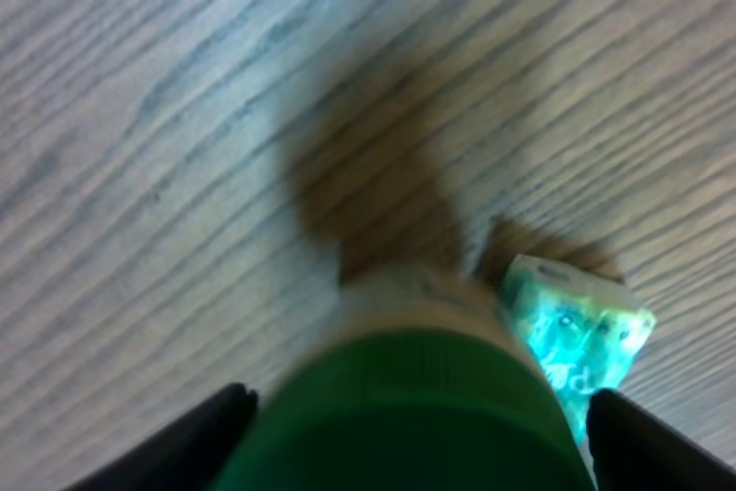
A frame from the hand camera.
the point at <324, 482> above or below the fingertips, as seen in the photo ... below
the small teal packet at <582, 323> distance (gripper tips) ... 7.7 cm
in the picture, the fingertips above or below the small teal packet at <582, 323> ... below
